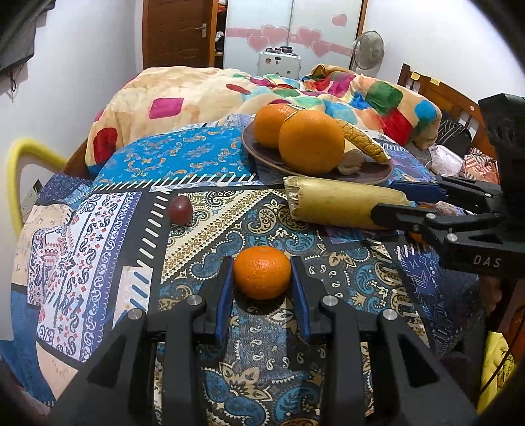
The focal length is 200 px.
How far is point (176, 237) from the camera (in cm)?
14.2
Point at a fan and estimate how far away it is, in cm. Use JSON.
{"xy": [367, 56], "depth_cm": 118.8}
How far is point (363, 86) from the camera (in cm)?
64.2
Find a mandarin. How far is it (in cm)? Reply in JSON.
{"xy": [261, 269], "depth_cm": 10.0}
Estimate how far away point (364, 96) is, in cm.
65.2
